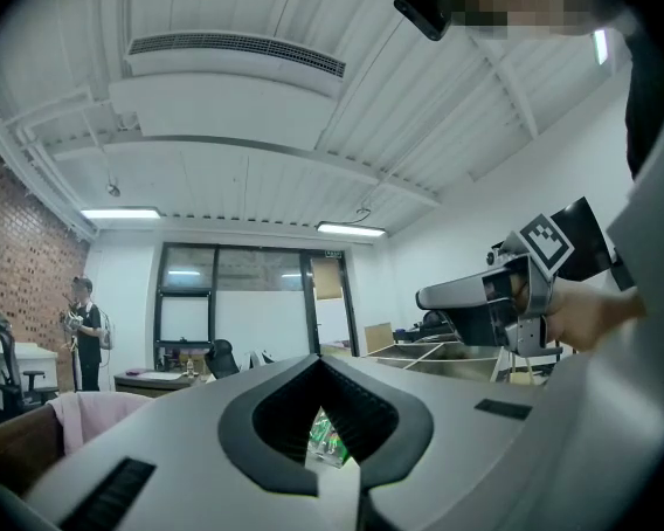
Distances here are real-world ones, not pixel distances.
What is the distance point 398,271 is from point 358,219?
4.893 feet

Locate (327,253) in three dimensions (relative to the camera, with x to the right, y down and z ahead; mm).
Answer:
(-89, -271, 3855)

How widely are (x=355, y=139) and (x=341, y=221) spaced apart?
173.1 centimetres

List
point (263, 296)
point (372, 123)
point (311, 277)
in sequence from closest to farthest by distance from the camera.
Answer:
point (372, 123) < point (263, 296) < point (311, 277)

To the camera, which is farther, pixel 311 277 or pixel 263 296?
pixel 311 277

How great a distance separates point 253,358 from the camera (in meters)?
1.587

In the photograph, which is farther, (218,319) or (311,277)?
(311,277)

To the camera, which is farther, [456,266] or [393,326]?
[393,326]

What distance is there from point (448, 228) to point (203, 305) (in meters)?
4.421

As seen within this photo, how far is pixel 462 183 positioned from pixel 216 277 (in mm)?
4565

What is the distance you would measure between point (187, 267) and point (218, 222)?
948 mm

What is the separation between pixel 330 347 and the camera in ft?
10.341

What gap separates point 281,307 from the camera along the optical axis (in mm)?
3082

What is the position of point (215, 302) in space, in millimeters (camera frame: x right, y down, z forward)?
(-1943, 617, 2581)

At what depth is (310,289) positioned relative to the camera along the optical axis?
338.3 centimetres

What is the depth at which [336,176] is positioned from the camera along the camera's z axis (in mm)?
2248

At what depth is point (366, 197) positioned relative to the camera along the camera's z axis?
2.724 m

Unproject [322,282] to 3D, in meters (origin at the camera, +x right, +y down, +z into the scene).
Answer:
(-0.200, 0.345, 3.548)

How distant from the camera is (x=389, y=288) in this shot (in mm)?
3861

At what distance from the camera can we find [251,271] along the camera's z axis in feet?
9.990

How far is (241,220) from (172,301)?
5.944 feet

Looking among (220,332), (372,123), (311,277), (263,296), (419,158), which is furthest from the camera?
(311,277)

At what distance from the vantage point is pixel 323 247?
3786 millimetres
